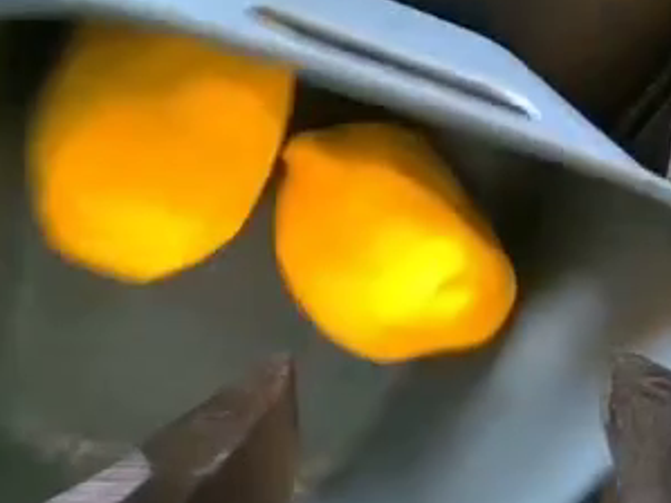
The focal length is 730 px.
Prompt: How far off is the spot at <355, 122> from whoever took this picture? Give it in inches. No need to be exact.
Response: Maybe 7 in.

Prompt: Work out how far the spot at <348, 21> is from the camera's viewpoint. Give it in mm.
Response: Maybe 123 mm.

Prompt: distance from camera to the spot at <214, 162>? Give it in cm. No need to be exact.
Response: It's 14 cm away.

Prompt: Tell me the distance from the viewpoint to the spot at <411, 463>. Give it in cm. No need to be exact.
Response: Roughly 23 cm.

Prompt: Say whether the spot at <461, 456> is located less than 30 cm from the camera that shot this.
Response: yes

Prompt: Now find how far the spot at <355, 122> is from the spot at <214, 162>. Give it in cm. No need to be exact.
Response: Just about 5 cm.

